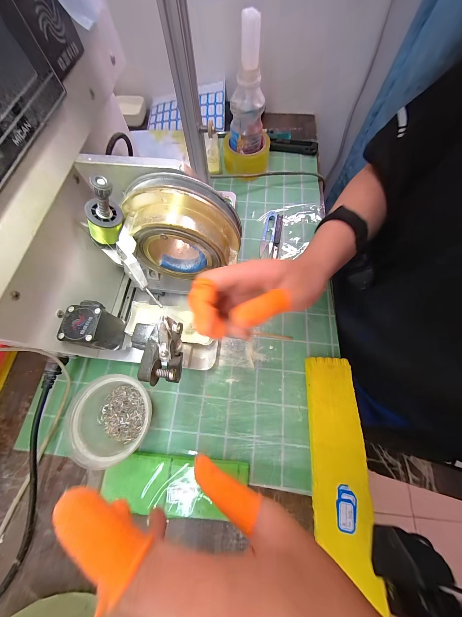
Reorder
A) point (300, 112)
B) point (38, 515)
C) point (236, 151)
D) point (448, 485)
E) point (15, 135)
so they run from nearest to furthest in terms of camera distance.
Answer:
point (15, 135)
point (38, 515)
point (448, 485)
point (236, 151)
point (300, 112)

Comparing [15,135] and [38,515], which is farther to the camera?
[38,515]

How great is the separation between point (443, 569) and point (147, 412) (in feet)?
0.994

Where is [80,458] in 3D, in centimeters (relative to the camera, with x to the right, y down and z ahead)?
(-17.0, 16.9, 22.8)

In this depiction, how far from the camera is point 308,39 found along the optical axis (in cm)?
36.3

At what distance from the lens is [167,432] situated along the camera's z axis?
11.03 inches

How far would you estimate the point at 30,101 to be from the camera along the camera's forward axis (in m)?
0.147

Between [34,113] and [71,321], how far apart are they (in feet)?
0.588

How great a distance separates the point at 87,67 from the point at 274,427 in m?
0.467

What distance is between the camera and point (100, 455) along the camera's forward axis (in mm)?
235

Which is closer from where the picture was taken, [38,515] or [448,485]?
[38,515]

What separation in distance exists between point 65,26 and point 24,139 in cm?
11.8

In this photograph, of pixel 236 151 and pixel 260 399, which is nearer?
pixel 260 399

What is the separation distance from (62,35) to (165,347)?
0.913ft

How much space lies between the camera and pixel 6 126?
13.5cm

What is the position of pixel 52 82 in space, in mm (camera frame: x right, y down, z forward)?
(-143, -180, 161)

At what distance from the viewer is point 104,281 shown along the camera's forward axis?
27.9 centimetres

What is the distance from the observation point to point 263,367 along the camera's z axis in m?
0.307

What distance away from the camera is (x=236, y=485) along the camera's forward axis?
14.5 centimetres

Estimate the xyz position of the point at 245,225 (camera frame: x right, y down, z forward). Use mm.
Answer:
(29, -165, 401)

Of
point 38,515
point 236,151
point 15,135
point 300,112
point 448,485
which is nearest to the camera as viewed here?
point 15,135

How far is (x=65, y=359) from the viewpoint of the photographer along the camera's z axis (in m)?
0.270

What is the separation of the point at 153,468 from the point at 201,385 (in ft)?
0.372
